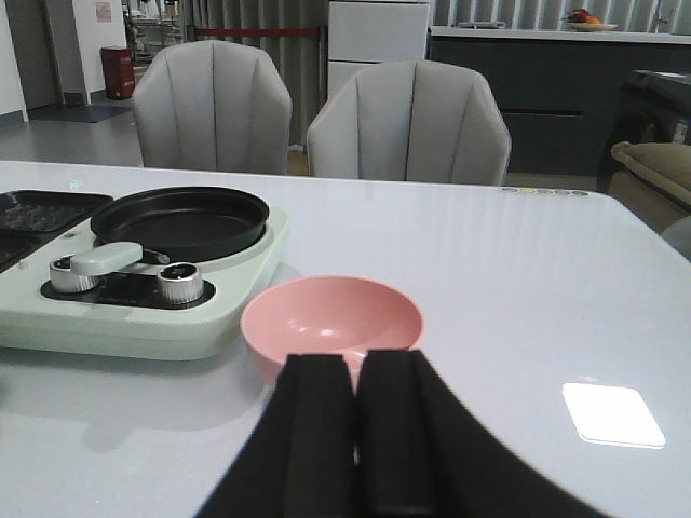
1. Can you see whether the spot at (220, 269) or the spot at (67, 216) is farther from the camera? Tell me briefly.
I'd go with the spot at (67, 216).
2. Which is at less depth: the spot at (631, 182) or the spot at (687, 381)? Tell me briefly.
Pretty sure it's the spot at (687, 381).
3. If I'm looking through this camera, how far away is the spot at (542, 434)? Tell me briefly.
Somewhere near 36.8 cm.
